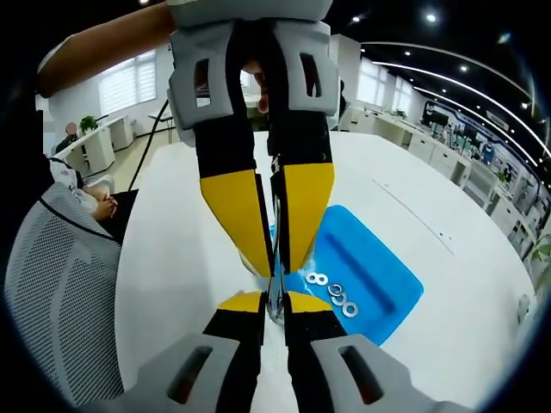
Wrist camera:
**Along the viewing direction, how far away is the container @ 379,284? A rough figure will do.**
8 inches

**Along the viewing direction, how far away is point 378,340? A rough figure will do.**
4 inches

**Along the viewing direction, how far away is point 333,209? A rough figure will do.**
10 inches

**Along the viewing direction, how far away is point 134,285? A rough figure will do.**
7 inches

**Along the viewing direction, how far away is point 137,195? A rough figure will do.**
12 inches

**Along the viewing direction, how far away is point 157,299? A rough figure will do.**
6 inches

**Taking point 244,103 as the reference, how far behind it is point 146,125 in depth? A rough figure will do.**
120 inches

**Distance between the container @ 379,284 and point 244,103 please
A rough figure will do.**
9 inches

